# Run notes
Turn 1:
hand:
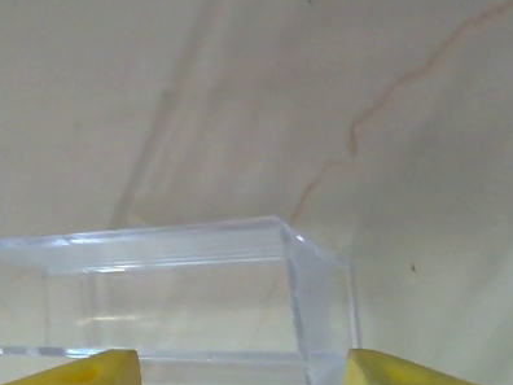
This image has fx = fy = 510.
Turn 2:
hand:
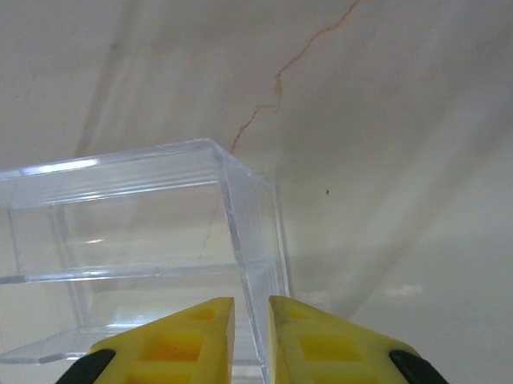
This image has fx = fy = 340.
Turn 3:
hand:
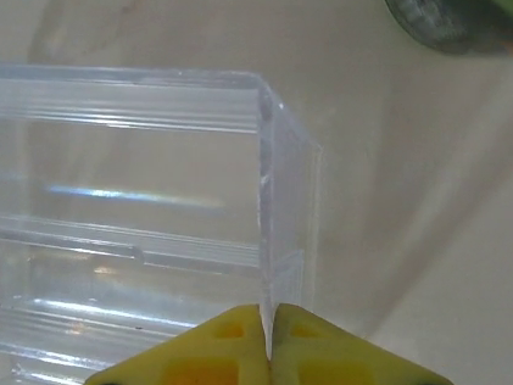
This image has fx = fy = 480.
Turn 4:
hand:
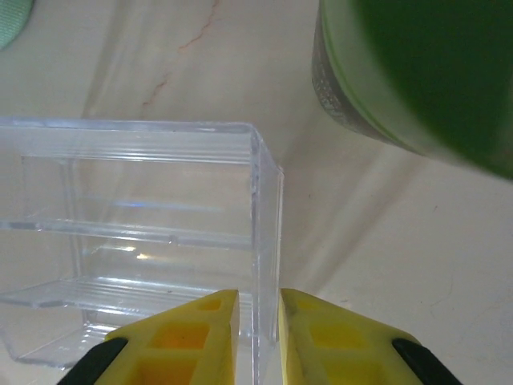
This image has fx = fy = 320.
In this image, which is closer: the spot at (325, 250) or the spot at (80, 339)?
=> spot at (325, 250)
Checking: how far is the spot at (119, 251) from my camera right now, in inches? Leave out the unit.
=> 6.5
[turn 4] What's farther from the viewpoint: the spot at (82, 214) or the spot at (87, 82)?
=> spot at (82, 214)
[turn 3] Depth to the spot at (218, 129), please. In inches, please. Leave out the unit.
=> 5.7
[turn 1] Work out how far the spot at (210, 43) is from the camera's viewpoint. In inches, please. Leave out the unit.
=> 7.1
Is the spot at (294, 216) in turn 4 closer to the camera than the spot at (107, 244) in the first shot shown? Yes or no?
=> Yes.
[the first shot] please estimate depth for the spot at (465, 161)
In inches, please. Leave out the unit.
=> 6.2
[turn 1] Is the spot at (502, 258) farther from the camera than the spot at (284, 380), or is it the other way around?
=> spot at (284, 380)
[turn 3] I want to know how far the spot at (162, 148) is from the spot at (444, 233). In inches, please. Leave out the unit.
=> 3.5
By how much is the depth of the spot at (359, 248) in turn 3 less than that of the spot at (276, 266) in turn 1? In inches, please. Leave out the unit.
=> 1.2
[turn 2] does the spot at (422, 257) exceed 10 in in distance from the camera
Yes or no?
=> No.
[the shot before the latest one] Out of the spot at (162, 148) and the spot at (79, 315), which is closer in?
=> spot at (162, 148)
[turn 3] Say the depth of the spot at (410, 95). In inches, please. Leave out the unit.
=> 5.2
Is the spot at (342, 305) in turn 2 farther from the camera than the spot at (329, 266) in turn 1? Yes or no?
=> No.
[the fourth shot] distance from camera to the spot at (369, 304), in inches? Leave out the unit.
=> 5.8
